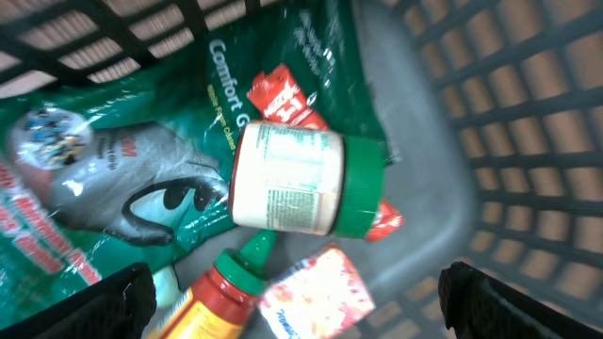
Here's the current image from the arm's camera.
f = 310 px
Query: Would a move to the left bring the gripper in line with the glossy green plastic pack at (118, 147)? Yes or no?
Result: Yes.
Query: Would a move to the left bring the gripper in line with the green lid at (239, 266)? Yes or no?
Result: Yes.
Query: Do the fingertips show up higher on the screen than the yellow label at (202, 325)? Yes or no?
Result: Yes.
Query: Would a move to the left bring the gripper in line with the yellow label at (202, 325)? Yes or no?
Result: Yes.
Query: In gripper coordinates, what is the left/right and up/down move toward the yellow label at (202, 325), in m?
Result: 0.062m to the left and 0.100m down.
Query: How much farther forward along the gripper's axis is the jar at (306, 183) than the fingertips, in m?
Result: Around 0.076m.
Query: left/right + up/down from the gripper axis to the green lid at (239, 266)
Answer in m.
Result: 0.040m to the left and 0.073m down.
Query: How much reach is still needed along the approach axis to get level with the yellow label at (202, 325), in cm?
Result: Around 5.8cm.
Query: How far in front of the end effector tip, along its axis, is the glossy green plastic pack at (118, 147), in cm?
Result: Around 8.8cm.
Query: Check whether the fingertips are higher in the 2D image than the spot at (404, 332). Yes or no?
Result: Yes.
